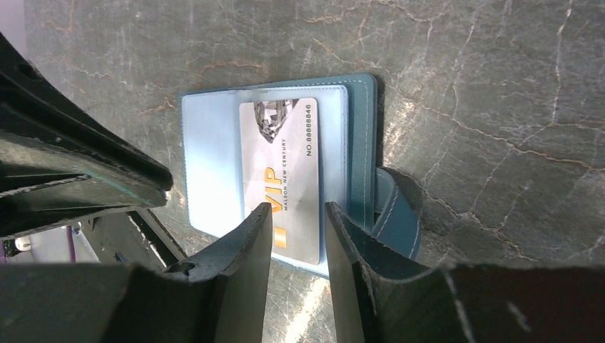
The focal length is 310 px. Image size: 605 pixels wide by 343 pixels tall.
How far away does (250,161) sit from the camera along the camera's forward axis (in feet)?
0.585

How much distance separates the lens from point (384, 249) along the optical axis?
0.290ft

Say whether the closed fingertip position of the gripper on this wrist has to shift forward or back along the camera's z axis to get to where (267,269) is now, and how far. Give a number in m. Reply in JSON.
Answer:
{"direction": "back", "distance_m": 0.024}

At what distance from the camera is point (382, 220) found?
0.124 m

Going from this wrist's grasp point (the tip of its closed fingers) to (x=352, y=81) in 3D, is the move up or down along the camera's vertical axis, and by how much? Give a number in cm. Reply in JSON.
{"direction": "up", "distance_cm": 5.8}

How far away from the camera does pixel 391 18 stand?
0.128 metres

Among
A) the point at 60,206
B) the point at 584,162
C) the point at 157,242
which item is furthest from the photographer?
the point at 157,242

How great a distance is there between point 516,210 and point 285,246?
10.9 cm

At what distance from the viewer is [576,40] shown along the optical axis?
0.094 metres

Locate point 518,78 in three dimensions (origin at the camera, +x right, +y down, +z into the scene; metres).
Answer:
(0.075, -0.032, 0.105)

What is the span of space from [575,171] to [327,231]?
0.088 metres

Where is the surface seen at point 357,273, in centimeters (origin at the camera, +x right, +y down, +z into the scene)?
(1.2, 2.2, 6.7)

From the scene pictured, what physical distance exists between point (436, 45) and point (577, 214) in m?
0.076

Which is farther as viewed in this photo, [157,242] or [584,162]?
[157,242]

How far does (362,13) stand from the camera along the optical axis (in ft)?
0.446

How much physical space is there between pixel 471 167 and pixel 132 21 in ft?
0.951

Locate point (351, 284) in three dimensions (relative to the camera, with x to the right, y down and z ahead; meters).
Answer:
(0.012, 0.026, 0.071)

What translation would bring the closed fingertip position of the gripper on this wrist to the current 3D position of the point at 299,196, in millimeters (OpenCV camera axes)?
(0, -5, 11)

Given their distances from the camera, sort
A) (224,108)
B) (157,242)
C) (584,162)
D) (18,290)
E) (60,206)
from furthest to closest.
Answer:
(157,242)
(224,108)
(60,206)
(584,162)
(18,290)

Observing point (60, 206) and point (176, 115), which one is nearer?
point (60, 206)

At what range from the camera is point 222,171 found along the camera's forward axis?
0.655 feet

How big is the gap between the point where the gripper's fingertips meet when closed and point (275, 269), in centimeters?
6.6

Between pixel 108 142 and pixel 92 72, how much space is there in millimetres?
253

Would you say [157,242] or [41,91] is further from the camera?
[157,242]

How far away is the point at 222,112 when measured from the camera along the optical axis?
0.190 m

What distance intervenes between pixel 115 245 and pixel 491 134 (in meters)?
0.389

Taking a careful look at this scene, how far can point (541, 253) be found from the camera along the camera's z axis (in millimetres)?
107
